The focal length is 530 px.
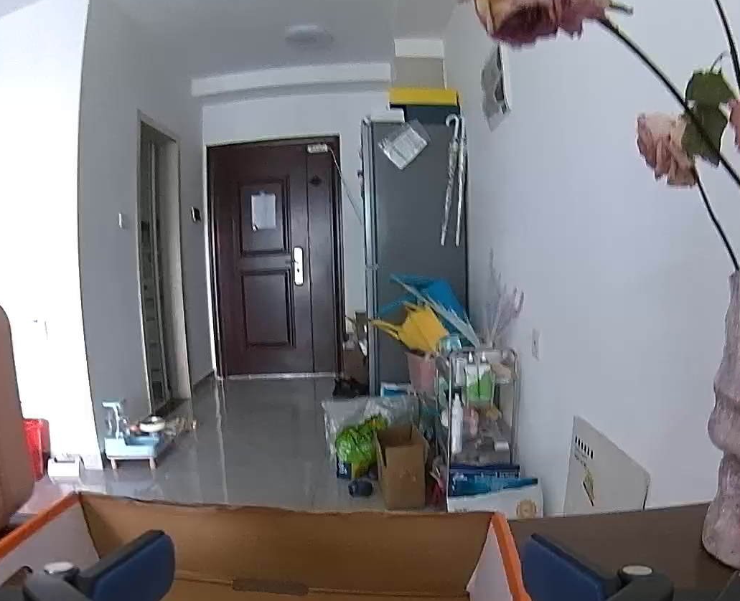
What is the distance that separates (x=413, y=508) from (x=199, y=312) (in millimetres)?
2854

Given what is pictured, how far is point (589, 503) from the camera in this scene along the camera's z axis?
1.141 m

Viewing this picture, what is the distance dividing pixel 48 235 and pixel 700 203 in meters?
2.696

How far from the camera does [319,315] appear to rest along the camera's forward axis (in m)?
4.627

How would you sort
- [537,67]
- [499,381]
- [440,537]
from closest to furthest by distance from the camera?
1. [440,537]
2. [537,67]
3. [499,381]

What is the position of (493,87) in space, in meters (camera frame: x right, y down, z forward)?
(0.498, -0.889, 2.035)

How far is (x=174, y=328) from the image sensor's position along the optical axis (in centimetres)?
380.6

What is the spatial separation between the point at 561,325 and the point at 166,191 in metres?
3.266

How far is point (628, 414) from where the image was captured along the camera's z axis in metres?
1.032

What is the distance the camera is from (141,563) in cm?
9.8

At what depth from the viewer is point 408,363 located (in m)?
2.737

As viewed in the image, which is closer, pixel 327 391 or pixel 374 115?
pixel 374 115

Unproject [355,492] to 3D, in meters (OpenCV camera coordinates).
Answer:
(-0.061, 0.835, 2.233)

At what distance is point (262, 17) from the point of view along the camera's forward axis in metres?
3.183

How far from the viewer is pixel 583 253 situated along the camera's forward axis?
4.293 ft

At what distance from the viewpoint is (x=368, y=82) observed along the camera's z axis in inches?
166.90

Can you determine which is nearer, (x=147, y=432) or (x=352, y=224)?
(x=147, y=432)

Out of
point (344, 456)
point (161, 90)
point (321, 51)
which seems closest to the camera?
point (344, 456)

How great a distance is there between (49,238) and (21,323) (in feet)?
1.556

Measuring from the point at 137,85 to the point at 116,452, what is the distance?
2.308 meters

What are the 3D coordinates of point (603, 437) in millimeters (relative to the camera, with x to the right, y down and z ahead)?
(543, 296, 1125)

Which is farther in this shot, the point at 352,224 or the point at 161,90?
the point at 352,224

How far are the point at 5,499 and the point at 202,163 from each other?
4488 millimetres
